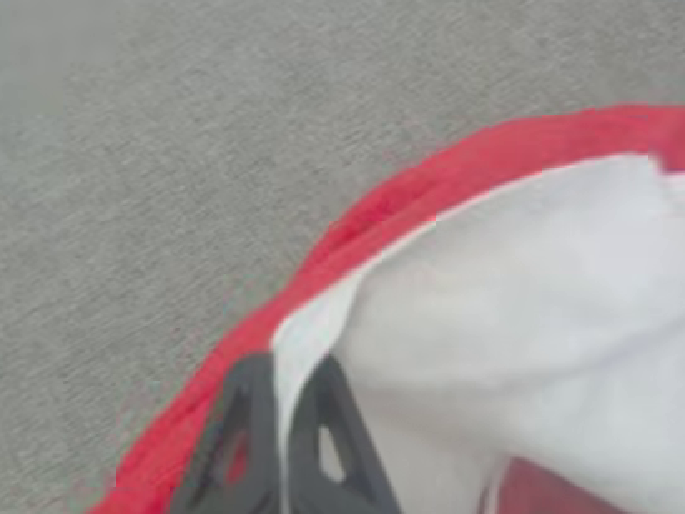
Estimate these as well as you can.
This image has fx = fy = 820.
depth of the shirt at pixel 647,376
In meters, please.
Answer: 0.116 meters
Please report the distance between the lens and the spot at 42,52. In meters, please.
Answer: 0.335 meters
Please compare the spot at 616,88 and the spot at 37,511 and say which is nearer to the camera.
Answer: The spot at 37,511
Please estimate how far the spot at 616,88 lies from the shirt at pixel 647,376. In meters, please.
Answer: 0.193 meters
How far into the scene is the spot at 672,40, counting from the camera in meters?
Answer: 0.297 meters
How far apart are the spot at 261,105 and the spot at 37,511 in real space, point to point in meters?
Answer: 0.158 meters
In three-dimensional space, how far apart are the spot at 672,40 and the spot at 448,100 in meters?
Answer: 0.084 meters
